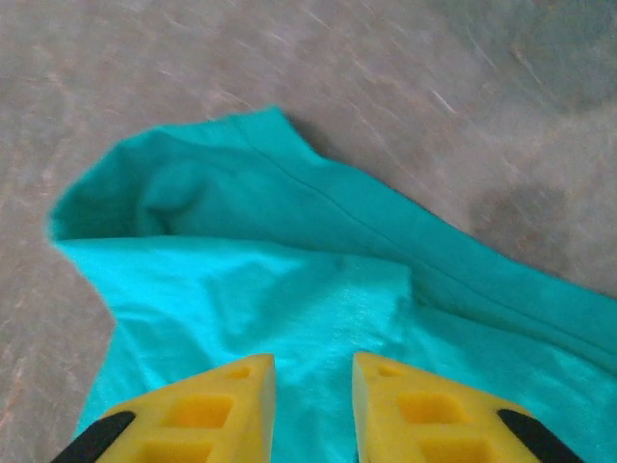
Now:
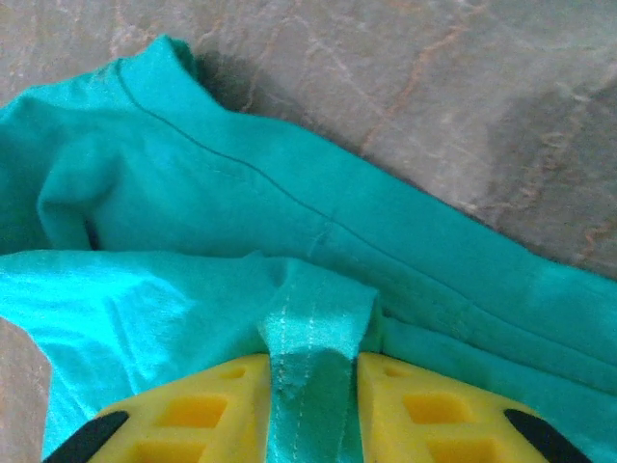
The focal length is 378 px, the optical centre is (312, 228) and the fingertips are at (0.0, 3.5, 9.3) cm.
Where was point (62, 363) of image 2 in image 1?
[136, 335]
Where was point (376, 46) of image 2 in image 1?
[400, 127]
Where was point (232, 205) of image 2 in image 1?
[303, 218]
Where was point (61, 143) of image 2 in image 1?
[164, 166]
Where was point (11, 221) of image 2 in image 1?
[112, 218]
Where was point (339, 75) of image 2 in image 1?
[375, 140]
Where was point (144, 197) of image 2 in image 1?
[225, 210]
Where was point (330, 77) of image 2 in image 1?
[368, 141]
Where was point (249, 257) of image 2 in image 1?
[317, 252]
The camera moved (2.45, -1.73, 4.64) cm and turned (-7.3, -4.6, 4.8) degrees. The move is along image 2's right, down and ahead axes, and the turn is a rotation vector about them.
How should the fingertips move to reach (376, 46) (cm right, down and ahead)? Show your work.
Match in image 1: (400, 127)
Lens distortion: small
With the camera's turn undone = (400, 127) rotated by (7.3, 4.6, -4.8) degrees = (426, 61)
Shift in x = 426 − 376 = 50 px
Pixels from centre = 426 − 312 = 114 px
Depth = (focal length × move right − pixels from centre × move ahead) / shift = (378 × 2.45 − 114 × 4.64) / 50 = (926.1 − 528.96) / 50 = 397.14 / 50 = 7.9 cm
Right of the camera = (x − centre x) × depth / focal length = (376 − 312) × 7.9 / 378 = 1.3 cm
Down from the camera = (y − centre y) × depth / focal length = (46 − 228) × 7.9 / 378 = -3.8 cm
From the fingertips = (right, down, depth) − fingertips = (1.3, -3.8, 7.9) − (0.0, 3.5, 9.3) = (1.3, -7.3, -1.4) cm
Between the fingers? no
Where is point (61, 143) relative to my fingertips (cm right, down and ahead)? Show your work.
Match in image 1: (164, 166)
Lens distortion: small
With the camera's turn undone = (164, 166) rotated by (7.3, 4.6, -4.8) degrees = (188, 129)
Shift in x = 188 − 61 = 127 px
Pixels from centre = 188 − 312 = -124 px
Depth = (focal length × move right − pixels from centre × move ahead) / shift = (378 × 2.45 − (-124) × 4.64) / 127 = (926.1 − (-575.36)) / 127 = 1501.46 / 127 = 11.8 cm
Right of the camera = (x − centre x) × depth / focal length = (61 − 312) × 11.8 / 378 = -7.8 cm
Down from the camera = (y − centre y) × depth / focal length = (143 − 228) × 11.8 / 378 = -2.7 cm
From the fingertips = (right, down, depth) − fingertips = (-7.8, -2.7, 11.8) − (0.0, 3.5, 9.3) = (-7.8, -6.2, 2.5) cm
Between the fingers? no
